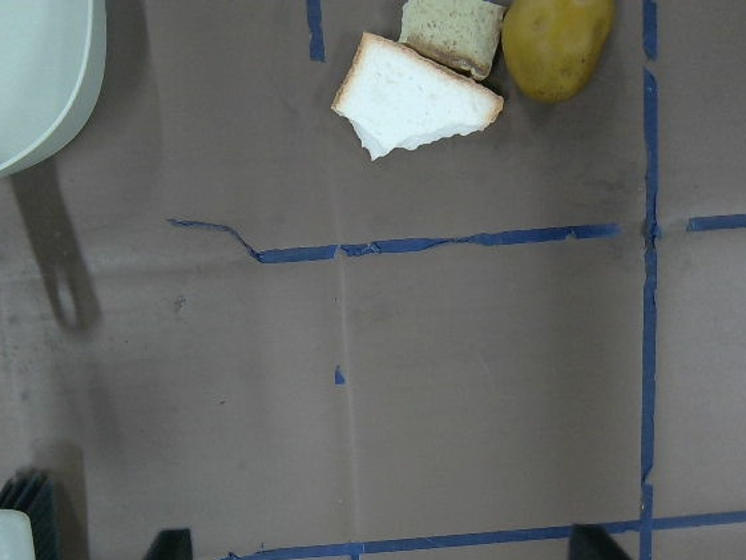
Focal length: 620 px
gripper goes 100 mm forward, fingertips past the pale dustpan? Yes or no? no
Is the claw currently positioned right of the pale dustpan? Yes or no? yes
